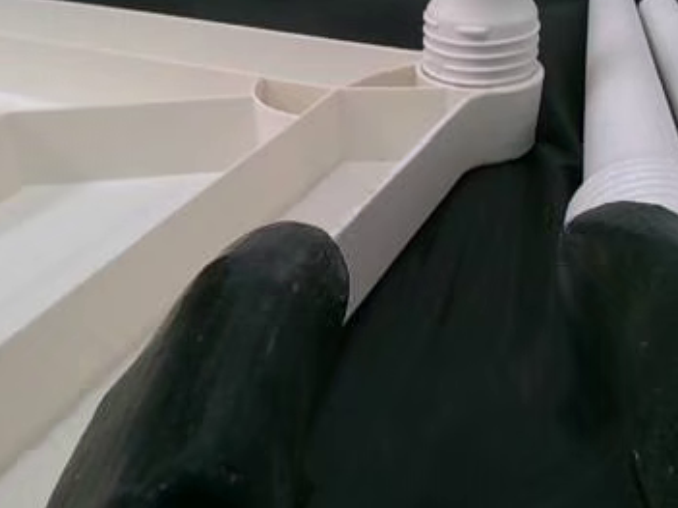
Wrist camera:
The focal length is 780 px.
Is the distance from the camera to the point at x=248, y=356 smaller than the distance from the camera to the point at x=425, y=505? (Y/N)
Y
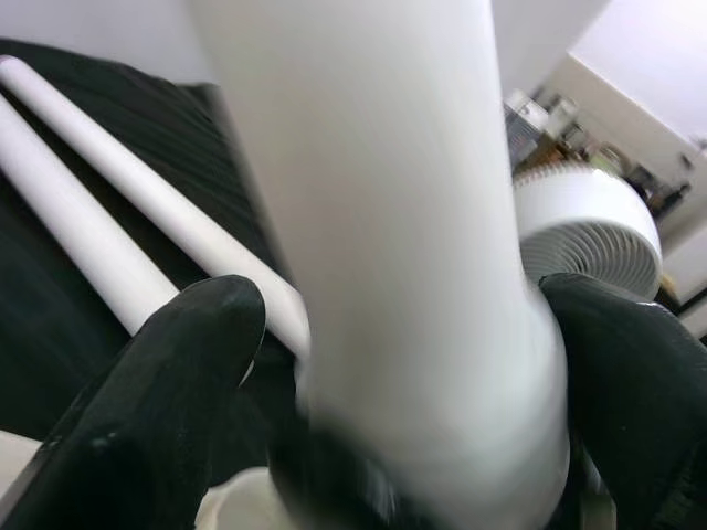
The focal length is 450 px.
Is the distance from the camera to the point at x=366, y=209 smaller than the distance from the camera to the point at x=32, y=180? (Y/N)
Y
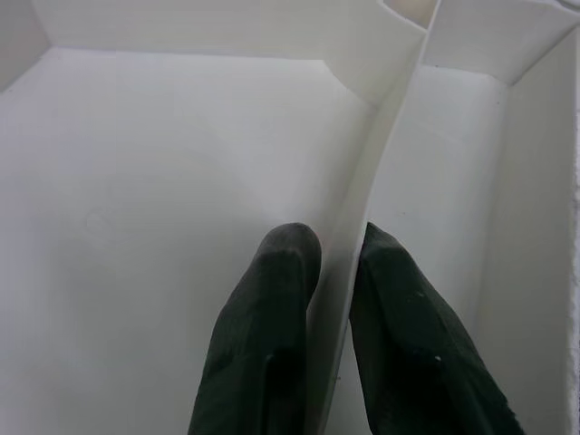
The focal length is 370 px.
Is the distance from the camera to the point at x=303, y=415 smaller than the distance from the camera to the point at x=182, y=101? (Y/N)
Y
